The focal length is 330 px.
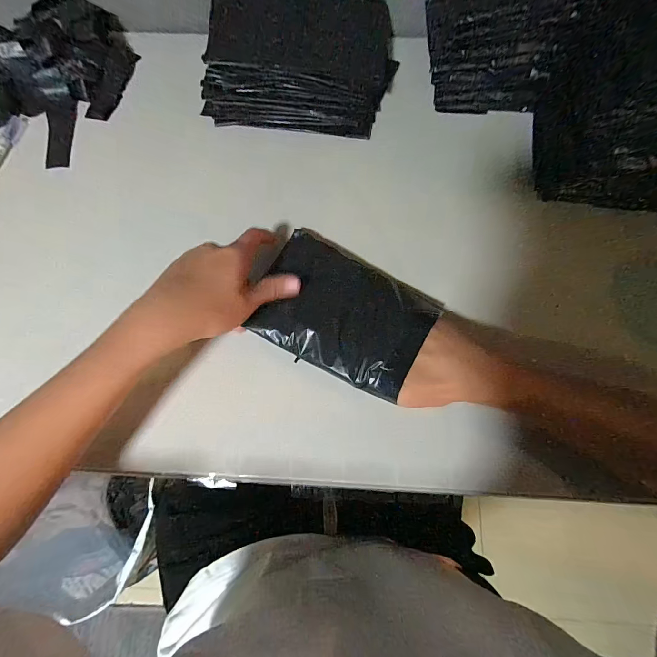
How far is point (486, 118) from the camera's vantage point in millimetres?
434

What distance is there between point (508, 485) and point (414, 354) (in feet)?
0.475

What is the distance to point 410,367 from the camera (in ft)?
1.005

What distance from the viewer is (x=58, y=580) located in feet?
1.813

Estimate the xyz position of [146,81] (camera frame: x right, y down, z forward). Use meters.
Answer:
(-0.258, -0.350, 0.471)

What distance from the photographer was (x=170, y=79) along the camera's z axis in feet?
1.584

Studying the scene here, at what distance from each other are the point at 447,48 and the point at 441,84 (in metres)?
0.035

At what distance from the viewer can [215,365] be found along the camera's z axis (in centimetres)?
35.5

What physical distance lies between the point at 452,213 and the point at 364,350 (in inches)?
10.21

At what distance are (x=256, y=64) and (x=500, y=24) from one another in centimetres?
27.7

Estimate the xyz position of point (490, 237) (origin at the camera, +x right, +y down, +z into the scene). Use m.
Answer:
(0.206, -0.116, 0.424)

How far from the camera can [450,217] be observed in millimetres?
457

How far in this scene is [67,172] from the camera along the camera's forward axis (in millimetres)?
428

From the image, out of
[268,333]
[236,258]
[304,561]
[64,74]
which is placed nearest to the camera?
[236,258]

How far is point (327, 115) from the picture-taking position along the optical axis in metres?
0.424

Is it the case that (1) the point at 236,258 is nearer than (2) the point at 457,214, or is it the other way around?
(1) the point at 236,258

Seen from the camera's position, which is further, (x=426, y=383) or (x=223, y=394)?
(x=223, y=394)

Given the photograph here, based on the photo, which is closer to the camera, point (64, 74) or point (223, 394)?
point (223, 394)

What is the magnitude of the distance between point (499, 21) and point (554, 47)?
0.069 metres

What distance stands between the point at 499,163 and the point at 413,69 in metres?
0.179

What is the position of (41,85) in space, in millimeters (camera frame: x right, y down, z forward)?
(-373, -315, 433)

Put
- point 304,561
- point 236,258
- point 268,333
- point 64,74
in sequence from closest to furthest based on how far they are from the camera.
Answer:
point 236,258
point 268,333
point 304,561
point 64,74

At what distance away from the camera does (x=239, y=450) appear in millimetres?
344
